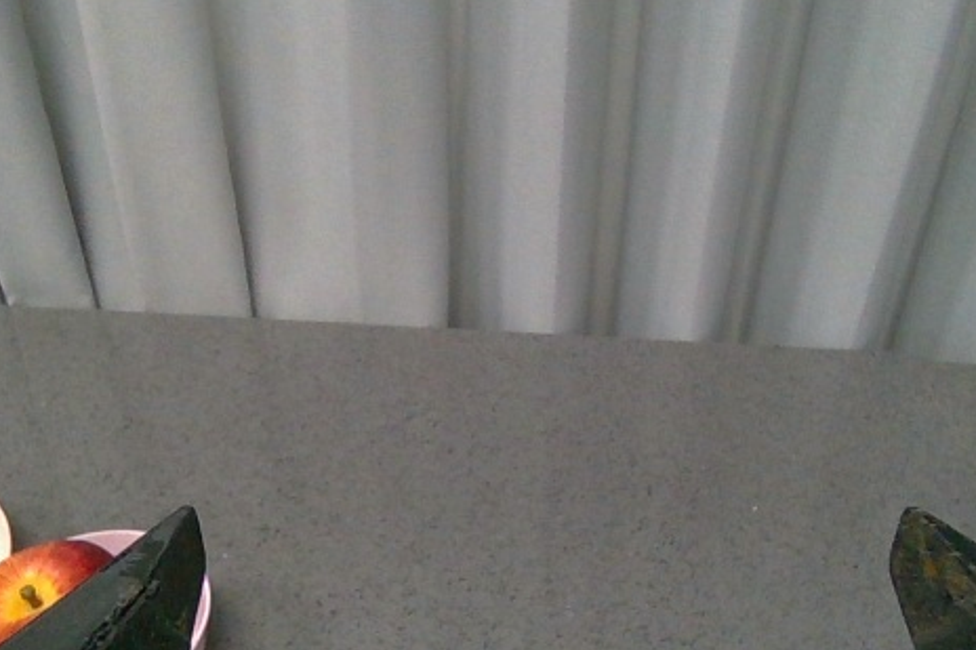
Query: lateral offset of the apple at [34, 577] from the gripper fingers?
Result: Approximately 7.1 inches to the left.
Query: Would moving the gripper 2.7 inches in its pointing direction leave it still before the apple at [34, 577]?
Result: yep
